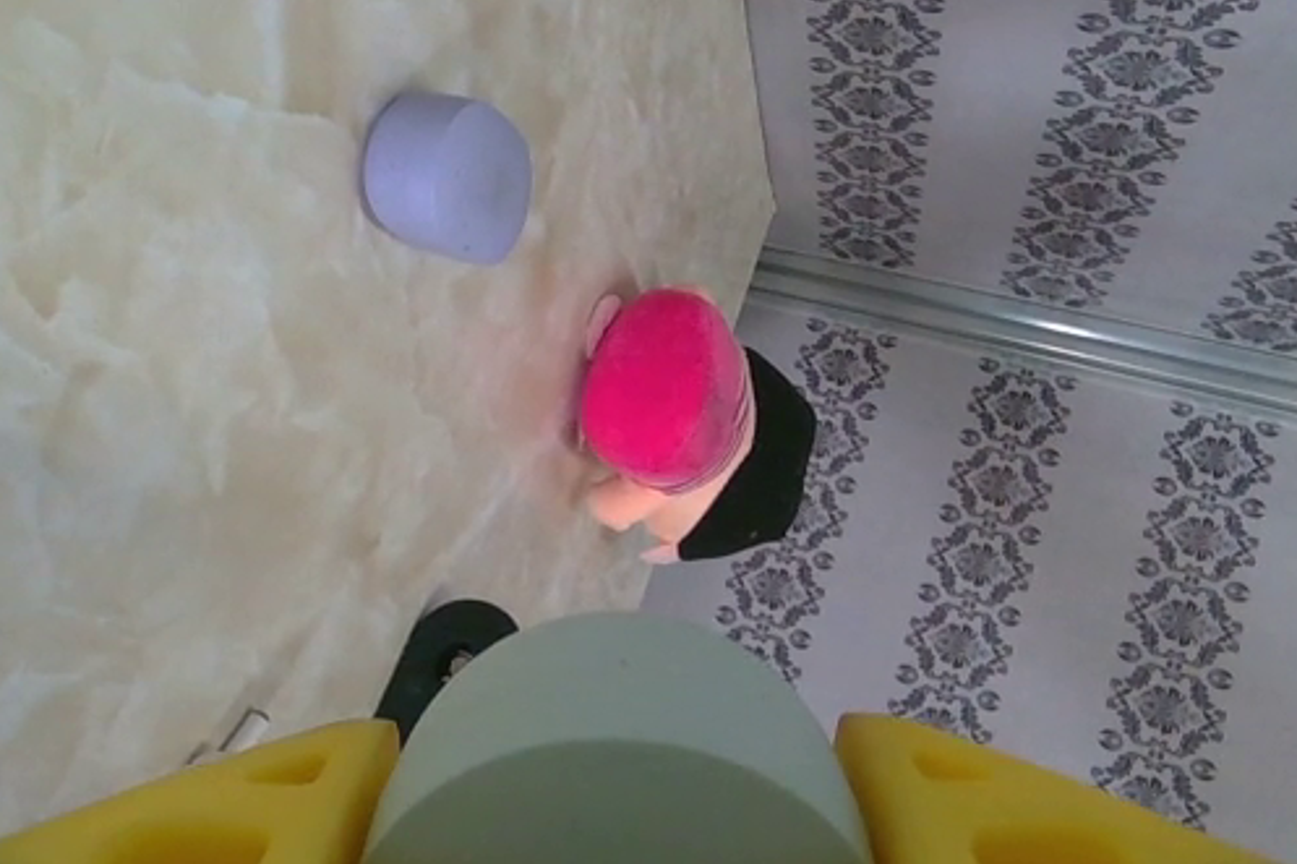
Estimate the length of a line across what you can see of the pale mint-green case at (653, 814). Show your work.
Actual span ≈ 3.4 cm
Edge pixels: (377, 814), (857, 814)
Span in pixels = 857 - 377 = 480 px
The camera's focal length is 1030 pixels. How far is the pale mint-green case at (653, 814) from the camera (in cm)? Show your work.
Distance from the camera = focal length × actual span / span in pixels = 1030 × 3.4 / 480 = 7.3 cm
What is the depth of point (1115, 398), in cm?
74.6
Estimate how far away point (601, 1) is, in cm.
38.0
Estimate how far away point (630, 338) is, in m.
0.446
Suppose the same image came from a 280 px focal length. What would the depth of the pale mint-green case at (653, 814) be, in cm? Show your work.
Distance from the camera = focal length × actual span / span in pixels = 280 × 3.4 / 480 = 2.0 cm
